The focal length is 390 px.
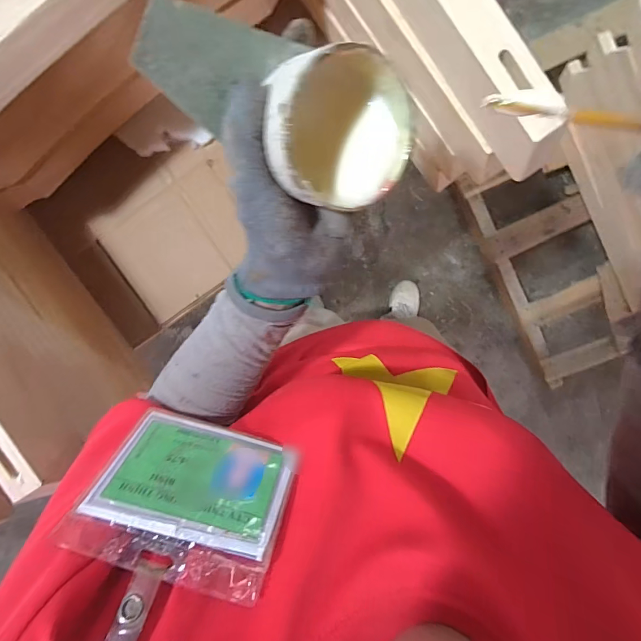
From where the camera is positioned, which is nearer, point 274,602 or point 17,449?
point 274,602

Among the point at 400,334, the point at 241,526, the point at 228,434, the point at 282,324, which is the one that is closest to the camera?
the point at 241,526

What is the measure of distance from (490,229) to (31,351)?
3.903ft

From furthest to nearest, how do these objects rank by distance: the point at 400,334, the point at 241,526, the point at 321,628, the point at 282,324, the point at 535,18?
the point at 535,18
the point at 400,334
the point at 282,324
the point at 241,526
the point at 321,628

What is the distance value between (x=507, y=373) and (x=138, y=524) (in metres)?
1.406

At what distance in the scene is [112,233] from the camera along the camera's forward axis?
0.535m

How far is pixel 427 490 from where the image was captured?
21.8 centimetres

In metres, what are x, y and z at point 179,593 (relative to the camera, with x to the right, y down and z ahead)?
(-0.062, 0.120, 0.171)

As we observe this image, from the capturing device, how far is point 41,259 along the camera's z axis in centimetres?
49.3

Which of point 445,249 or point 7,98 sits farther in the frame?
point 445,249

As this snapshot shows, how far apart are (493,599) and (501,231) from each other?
1197 mm

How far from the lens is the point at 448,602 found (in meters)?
0.179

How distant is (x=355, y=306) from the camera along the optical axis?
4.452ft

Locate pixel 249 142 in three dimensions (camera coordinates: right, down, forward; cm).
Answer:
(-3.8, -9.5, 20.8)

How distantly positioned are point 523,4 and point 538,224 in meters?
0.707

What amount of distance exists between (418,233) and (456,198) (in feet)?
0.544

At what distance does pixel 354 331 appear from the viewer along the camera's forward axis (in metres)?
0.465

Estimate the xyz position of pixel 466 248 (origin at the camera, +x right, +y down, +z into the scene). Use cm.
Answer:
(48.7, -24.0, 129.8)

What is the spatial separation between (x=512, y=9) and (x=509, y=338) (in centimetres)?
105.9

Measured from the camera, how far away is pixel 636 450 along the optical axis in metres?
0.270

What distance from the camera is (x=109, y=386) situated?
451 mm

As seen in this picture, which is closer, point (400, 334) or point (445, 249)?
point (400, 334)

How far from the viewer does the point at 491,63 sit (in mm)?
271
